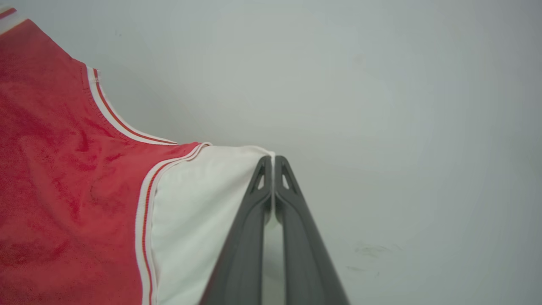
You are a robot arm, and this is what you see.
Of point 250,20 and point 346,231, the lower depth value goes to point 250,20.
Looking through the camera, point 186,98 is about 43.4 cm away.
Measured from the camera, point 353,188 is 41.8 cm away.
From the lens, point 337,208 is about 44.8 cm away.
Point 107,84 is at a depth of 46.7 cm.
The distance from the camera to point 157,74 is 42.4 cm.
